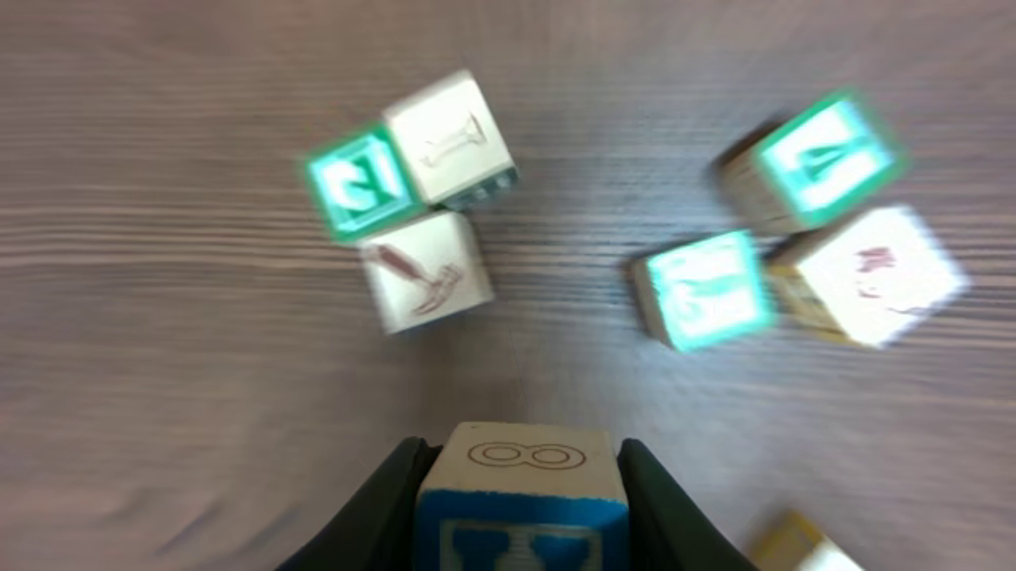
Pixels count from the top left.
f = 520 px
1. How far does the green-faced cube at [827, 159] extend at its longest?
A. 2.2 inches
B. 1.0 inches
A
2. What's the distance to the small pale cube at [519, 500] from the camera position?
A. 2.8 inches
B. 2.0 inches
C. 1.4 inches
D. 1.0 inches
A
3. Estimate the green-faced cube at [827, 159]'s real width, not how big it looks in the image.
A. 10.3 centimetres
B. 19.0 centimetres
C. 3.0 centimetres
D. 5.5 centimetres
C
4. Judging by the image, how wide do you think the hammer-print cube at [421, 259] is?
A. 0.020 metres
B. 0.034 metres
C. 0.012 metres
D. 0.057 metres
B
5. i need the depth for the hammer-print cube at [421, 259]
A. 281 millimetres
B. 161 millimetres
B
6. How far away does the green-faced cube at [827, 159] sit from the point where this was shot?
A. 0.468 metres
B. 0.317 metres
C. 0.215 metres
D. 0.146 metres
D
